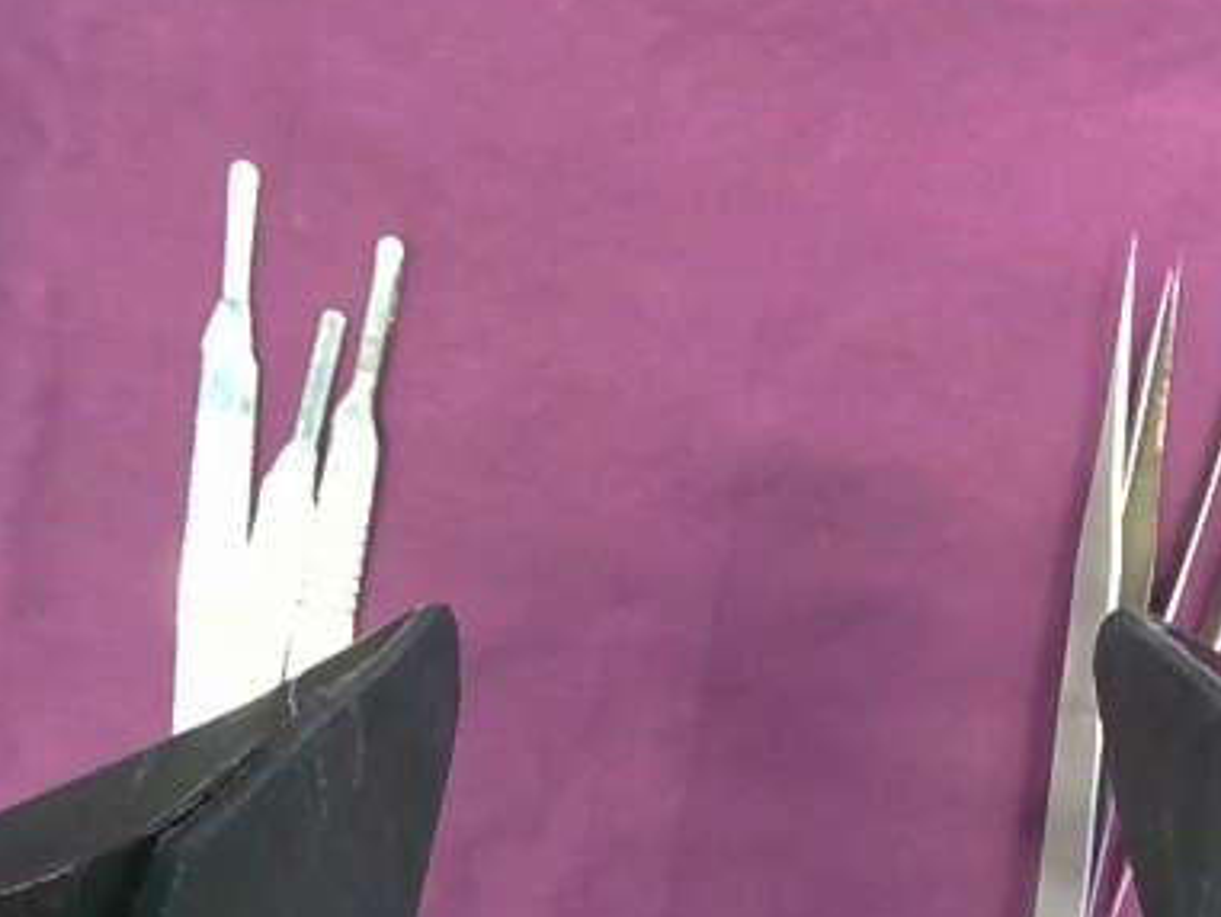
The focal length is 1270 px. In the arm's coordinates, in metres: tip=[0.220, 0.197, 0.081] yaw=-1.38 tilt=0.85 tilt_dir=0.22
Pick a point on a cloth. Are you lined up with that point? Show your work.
Cloth: at (767, 56)
Going straight down, the gripper lands at: (793, 585)
Error right in the image ≈ -0.004 m
Error up in the image ≈ 0.088 m
Image right, in the arm's axes = (cos(yaw), sin(yaw)) = (cos(-1.38), sin(-1.38)) = (0.190, -0.982)
Image up, in the arm's axes = (-sin(yaw), cos(yaw)) = (0.982, 0.190)
Move = error right × image right + error up × image up = -0.004 × (0.190, -0.982) + 0.088 × (0.982, 0.190) = (0.086, 0.021) m
New position = tip + move = (0.220, 0.197) + (0.086, 0.021) = (0.306, 0.218) m
Length of the move = √(0.086² + 0.021²) = 0.089 m
Lined up (within 0.02 m)? 0.089 ≥ 0.02, so no
